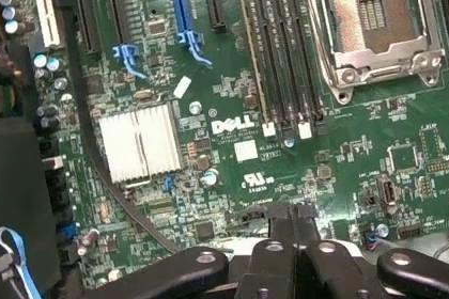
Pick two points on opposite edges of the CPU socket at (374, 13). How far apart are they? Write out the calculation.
Real size ≈ 7.6 cm
Endpoints: (313, 27), (431, 2)
Size in pixels = √((431 - 313)² + (27 - 2)²) = 121 px
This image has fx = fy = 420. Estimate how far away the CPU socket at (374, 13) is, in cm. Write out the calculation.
Distance from the camera = focal length · real size / size in pixels = 420 · 7.6 / 121 = 26.4 cm
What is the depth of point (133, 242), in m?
0.27
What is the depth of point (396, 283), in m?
0.10
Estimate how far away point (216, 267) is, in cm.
9.7
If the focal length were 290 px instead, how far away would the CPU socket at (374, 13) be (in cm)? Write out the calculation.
Distance from the camera = focal length · real size / size in pixels = 290 · 7.6 / 121 = 18.2 cm
